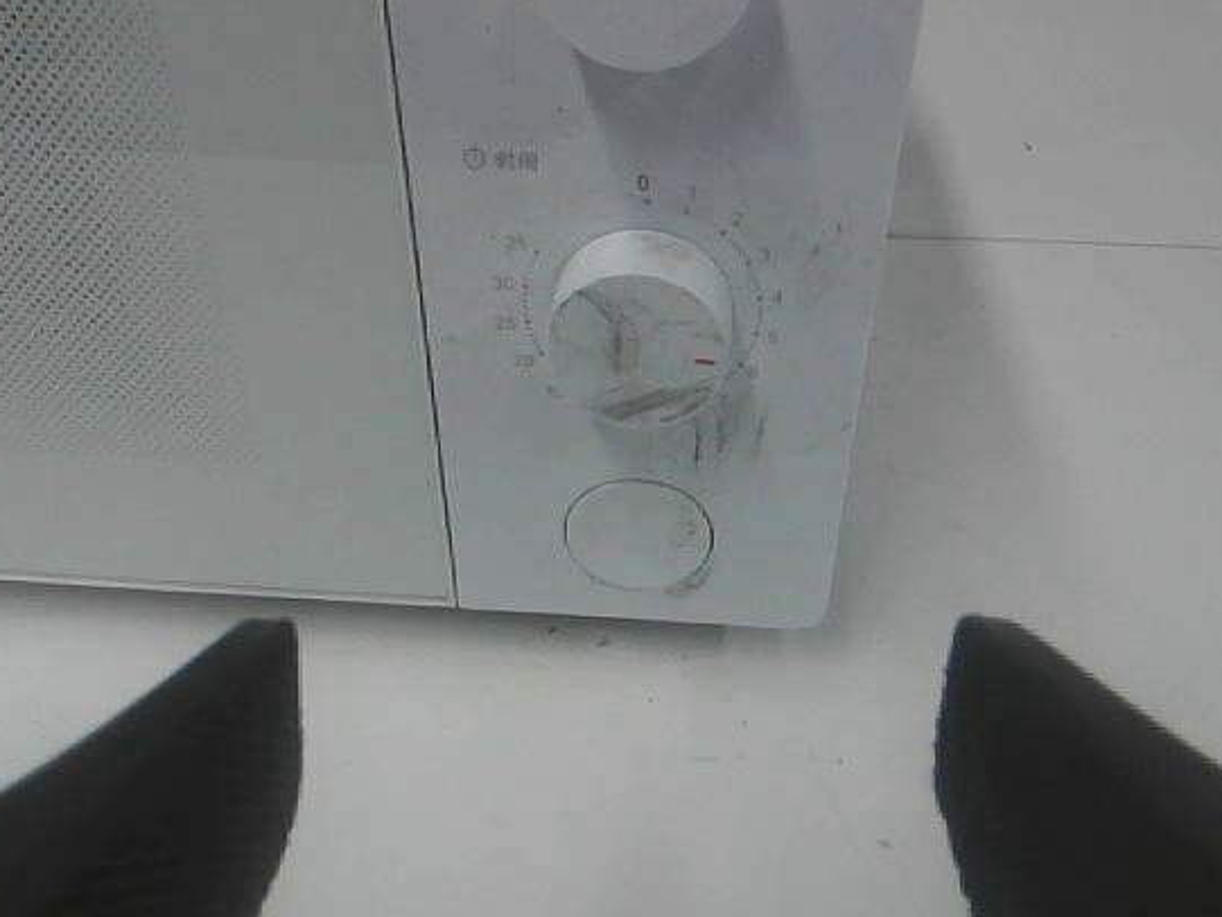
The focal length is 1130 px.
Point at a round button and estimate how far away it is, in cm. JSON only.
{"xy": [638, 538], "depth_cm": 26.9}
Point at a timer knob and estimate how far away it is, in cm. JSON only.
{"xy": [647, 328], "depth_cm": 21.5}
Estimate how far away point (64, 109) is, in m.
0.220
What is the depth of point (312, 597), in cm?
29.3
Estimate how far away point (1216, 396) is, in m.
0.401
